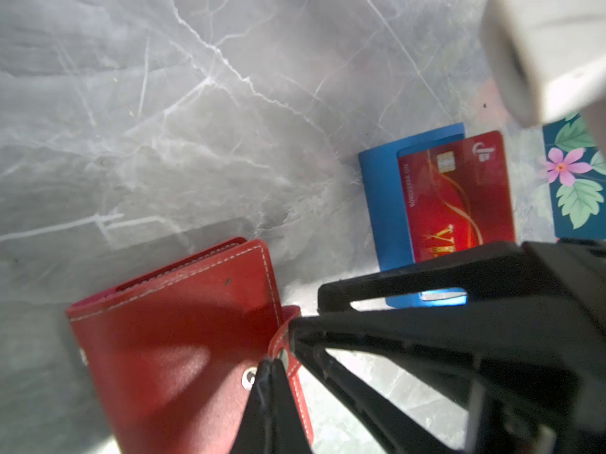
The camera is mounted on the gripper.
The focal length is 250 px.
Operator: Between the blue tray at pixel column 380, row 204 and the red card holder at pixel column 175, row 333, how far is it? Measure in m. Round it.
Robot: Somewhere around 0.14 m.
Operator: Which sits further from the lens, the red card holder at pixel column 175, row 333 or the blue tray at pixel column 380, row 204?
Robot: The more distant is the blue tray.
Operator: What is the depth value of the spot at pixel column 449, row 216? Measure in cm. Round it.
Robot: Close to 17 cm.
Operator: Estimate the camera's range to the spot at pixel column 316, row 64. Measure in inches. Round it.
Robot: I'd say 6 in.
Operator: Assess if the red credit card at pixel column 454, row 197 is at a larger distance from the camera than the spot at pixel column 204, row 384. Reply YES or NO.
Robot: YES.
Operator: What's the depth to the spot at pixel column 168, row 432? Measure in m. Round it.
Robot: Close to 0.09 m.
